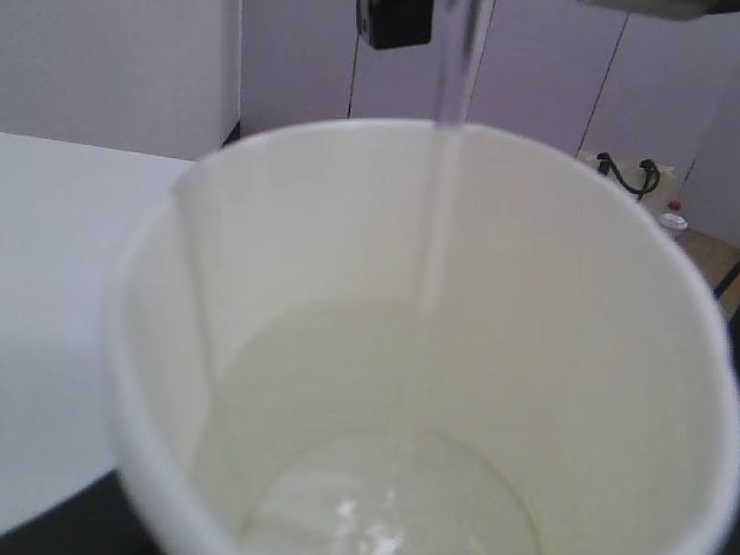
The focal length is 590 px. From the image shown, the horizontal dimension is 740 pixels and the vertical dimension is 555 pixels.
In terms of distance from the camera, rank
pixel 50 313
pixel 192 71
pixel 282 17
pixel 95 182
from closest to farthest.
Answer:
1. pixel 50 313
2. pixel 95 182
3. pixel 192 71
4. pixel 282 17

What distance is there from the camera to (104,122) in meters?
0.915

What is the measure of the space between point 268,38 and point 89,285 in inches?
56.12

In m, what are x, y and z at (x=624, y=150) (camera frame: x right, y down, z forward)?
(0.839, -0.420, 1.943)

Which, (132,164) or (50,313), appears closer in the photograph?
(50,313)

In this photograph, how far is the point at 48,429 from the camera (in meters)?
0.250

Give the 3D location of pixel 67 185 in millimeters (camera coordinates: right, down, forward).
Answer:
(-204, -62, 400)

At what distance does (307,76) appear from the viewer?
1.660 metres

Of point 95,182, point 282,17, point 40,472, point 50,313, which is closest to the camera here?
point 40,472

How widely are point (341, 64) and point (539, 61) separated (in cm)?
59.2

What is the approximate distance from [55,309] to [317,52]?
1464mm

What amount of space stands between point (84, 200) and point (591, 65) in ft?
5.636

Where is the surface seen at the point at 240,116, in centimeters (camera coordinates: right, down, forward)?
(-37.8, -46.9, 171.3)

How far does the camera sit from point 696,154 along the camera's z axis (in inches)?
77.43

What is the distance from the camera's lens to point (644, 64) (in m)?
1.771

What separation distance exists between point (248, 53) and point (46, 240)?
1396mm

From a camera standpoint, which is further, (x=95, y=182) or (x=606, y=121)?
(x=606, y=121)

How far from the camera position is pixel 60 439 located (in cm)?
24.8

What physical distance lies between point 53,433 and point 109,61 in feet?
2.597

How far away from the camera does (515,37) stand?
5.547 ft

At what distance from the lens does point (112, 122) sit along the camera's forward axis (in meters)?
0.941

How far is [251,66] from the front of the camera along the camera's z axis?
5.342 feet

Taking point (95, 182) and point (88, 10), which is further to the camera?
point (88, 10)
